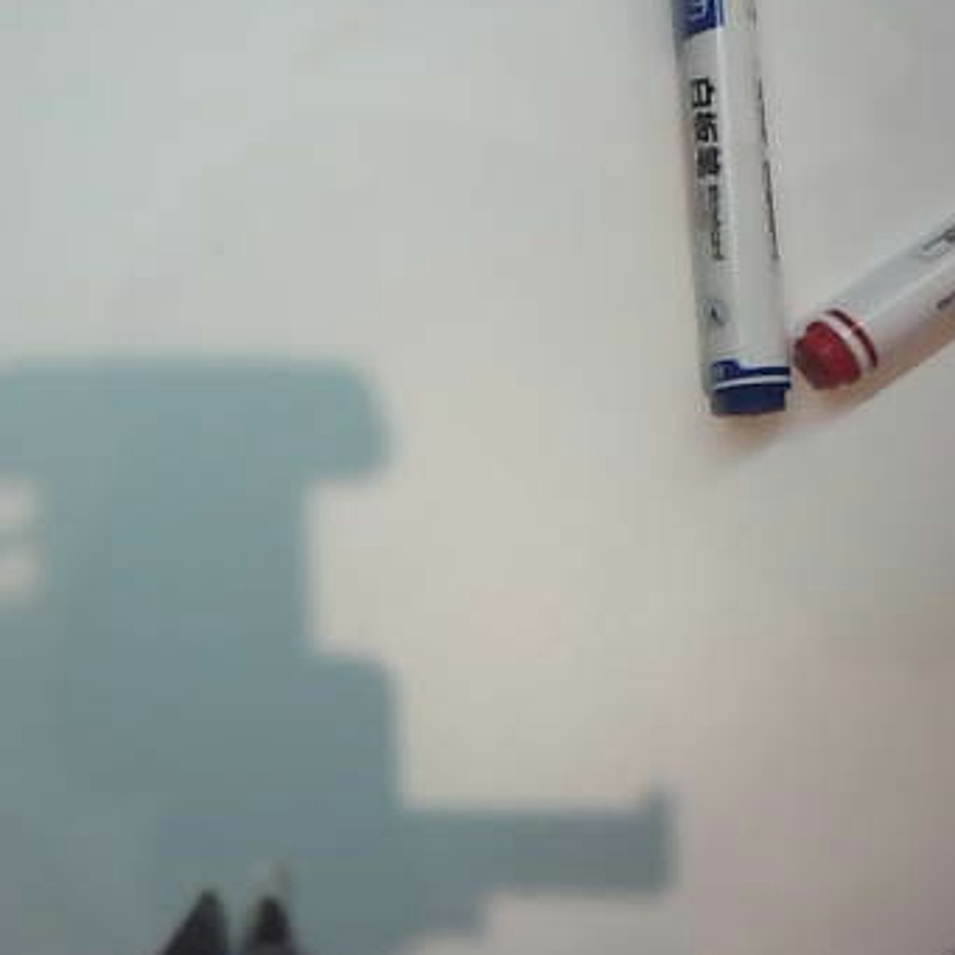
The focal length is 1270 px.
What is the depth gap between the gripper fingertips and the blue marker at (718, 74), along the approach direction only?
approx. 20.6 cm

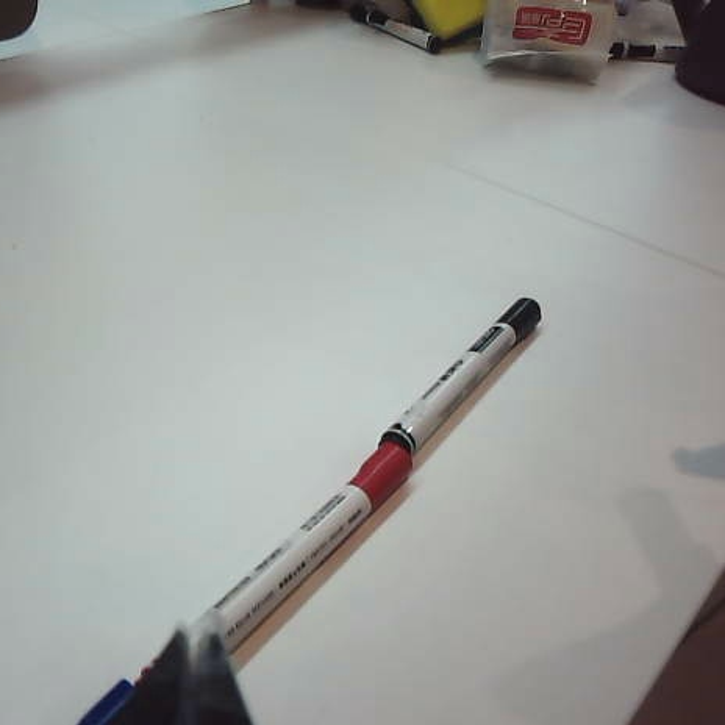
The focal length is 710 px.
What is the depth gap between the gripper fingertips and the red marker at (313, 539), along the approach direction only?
approx. 14.1 cm

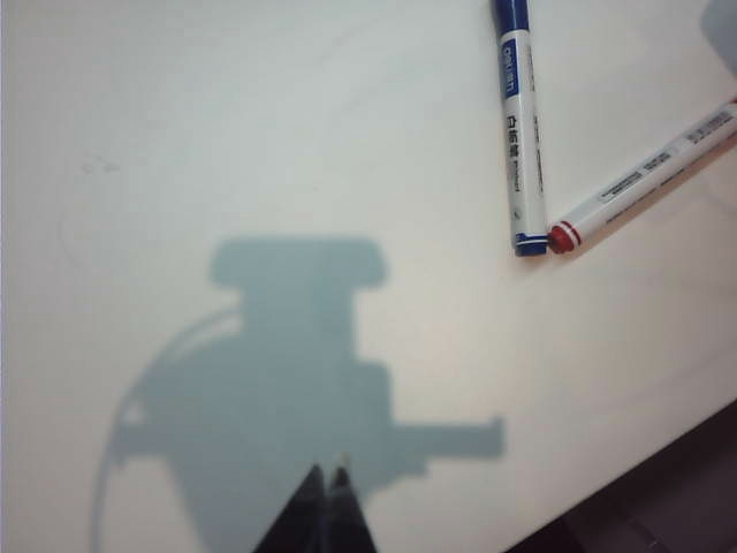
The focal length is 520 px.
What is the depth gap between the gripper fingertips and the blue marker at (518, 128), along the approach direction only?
approx. 20.5 cm

